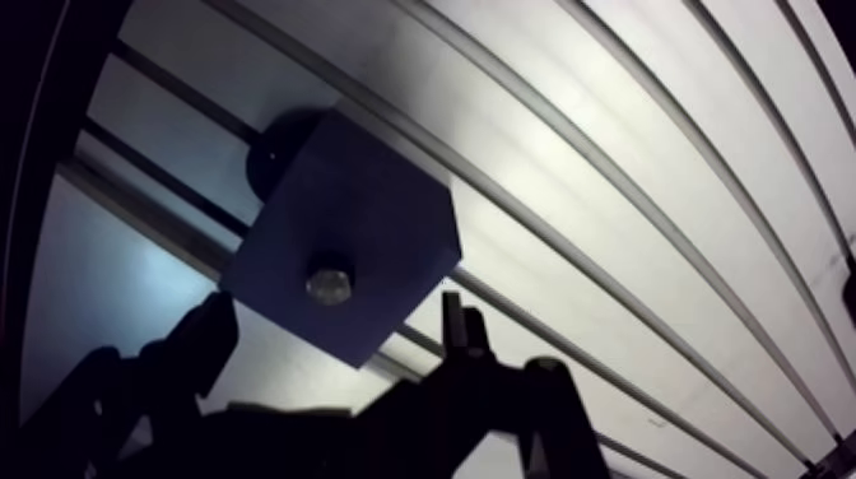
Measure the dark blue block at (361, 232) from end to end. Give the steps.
Actual size ~ 9.5 cm
Opposite edges: (295, 332), (408, 162)
Size in the image = sqrt((408 - 295)**2 + (332 - 162)**2) = 204 px
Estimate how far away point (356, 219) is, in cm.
18.3
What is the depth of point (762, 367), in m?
0.327
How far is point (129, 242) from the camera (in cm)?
24.9
